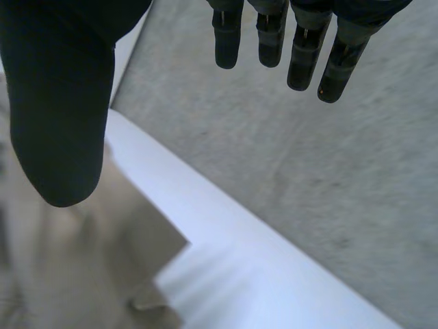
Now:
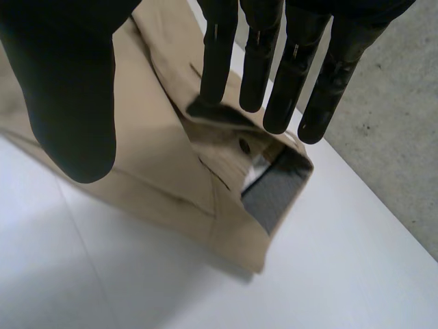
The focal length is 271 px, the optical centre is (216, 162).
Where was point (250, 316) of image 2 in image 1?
out of view
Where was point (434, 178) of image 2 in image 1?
[420, 282]
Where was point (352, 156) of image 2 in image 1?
[339, 269]
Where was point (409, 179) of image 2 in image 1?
[399, 286]
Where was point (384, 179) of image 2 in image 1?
[376, 288]
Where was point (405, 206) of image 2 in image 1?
[405, 314]
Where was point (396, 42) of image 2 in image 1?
[345, 164]
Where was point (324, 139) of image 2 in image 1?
[307, 257]
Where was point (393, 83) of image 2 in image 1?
[354, 199]
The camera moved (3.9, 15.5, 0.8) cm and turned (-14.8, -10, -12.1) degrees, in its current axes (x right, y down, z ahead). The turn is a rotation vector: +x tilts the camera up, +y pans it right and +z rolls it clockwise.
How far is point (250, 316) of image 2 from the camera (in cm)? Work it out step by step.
Match in image 1: out of view, so can't triangulate
Depth by eye: about 17.7 cm
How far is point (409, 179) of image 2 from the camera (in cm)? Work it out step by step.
Match in image 1: (399, 286)
Lens distortion: small
Corrected for the turn = (399, 286) rotated by (14.8, 10, 12.1) degrees = (427, 260)
Parallax in y = 260 - 179 = 81 px
Pixels from centre = 260 - 162 = 98 px
Depth = (focal length * move down - pixels from centre * move ahead) / parallax = (271 * 15.5 - 98 * 0.8) / 81 = (4200.5 - 78.4) / 81 = 4122.1 / 81 = 50.9 cm
